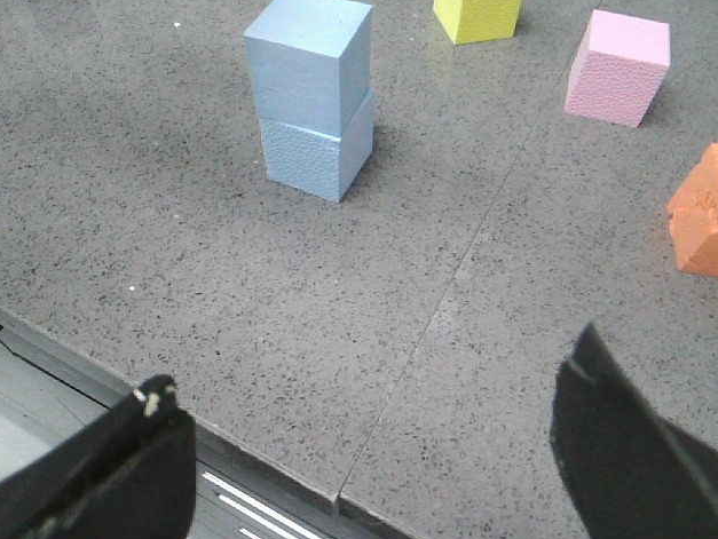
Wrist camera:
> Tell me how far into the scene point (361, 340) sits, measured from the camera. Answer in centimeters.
34.2 cm
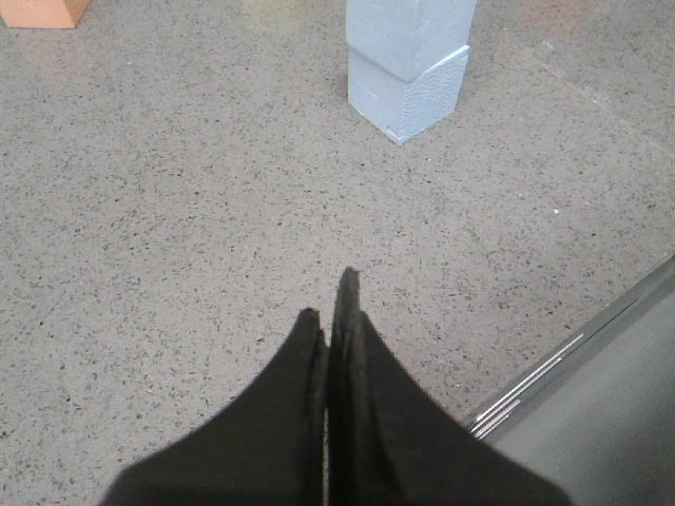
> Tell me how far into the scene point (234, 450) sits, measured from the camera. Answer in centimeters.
6.1 cm
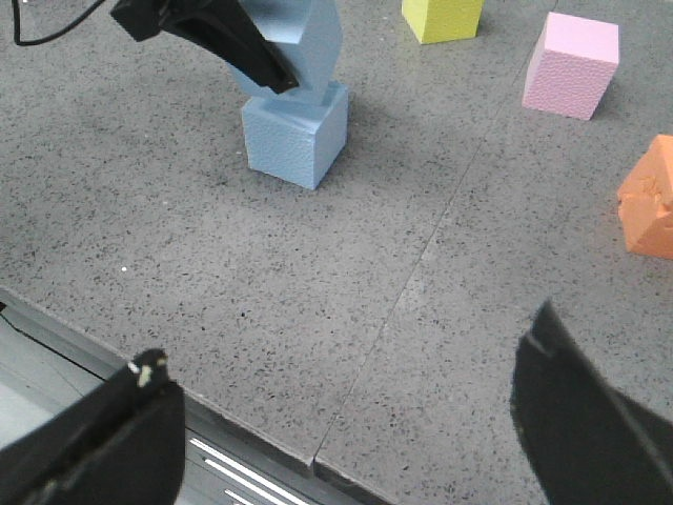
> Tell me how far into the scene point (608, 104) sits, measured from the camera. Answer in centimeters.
48.0 cm
